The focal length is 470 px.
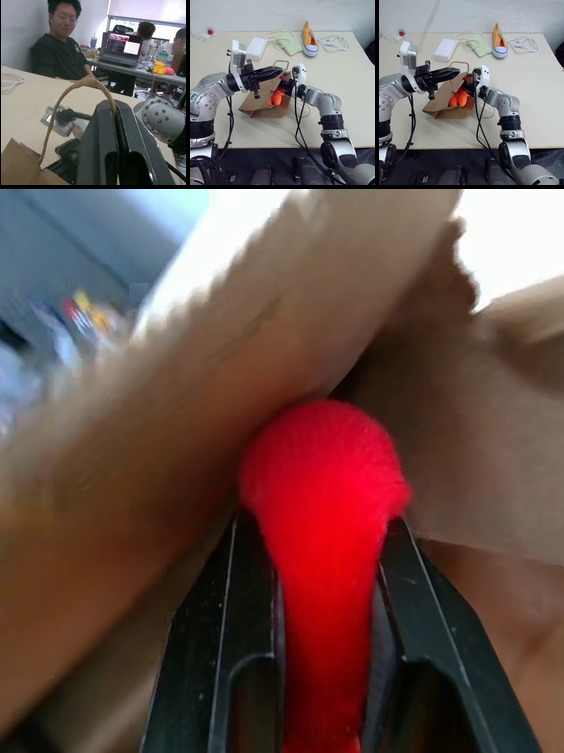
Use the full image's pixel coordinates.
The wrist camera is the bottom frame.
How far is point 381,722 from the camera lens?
0.063m

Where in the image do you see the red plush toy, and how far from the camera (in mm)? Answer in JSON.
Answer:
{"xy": [325, 495], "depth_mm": 69}

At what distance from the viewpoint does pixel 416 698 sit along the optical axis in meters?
0.061

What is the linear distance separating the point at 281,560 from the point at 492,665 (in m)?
0.031

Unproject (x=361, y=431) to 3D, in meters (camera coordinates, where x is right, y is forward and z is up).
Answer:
(0.013, 0.074, 0.006)

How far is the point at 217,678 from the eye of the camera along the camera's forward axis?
0.057 m

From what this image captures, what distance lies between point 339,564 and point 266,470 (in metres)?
0.019

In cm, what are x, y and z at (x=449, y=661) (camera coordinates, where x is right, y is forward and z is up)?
(2.1, 5.9, -2.4)

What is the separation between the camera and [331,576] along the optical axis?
6.5 cm

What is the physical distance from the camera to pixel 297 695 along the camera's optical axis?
2.70 inches

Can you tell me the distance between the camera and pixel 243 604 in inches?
2.45

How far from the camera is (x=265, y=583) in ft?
0.210

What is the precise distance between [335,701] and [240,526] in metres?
0.030

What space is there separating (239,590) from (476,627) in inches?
1.29

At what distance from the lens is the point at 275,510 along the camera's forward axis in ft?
0.232
